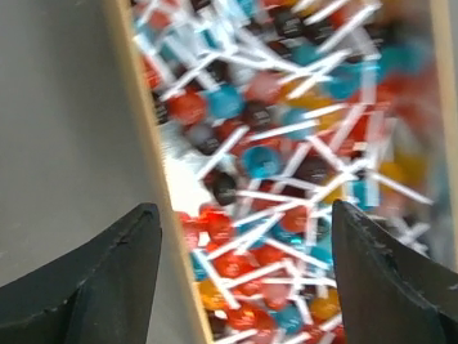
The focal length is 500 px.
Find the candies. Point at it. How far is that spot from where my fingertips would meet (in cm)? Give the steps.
Where the fingertips would meet: pixel (243, 215), depth: about 14.9 cm
Candies: pixel (273, 137), depth: about 20.8 cm
Ahead = object depth - fingertip depth = 20.8 - 14.9 = 5.9 cm
Right of the fingertips: about 1.2 cm
Down from the fingertips: about -2.5 cm
Total distance = sqrt(ahead^2 + right^2 + down^2) = sqrt(5.9^2 + 1.2^2 + (-2.5)^2) = 6.5 cm
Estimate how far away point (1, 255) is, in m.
0.200
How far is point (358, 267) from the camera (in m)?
0.113
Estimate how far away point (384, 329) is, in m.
0.092
